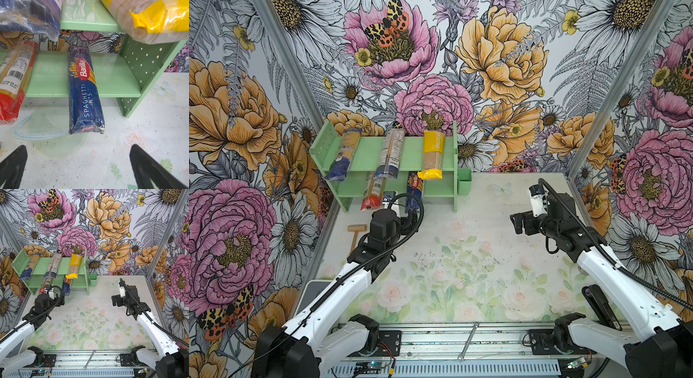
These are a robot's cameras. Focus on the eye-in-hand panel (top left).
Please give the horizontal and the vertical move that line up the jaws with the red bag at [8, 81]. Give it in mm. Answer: 141 to the left, 6 up
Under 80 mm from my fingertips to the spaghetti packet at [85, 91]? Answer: No
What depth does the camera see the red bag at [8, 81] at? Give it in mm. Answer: 216
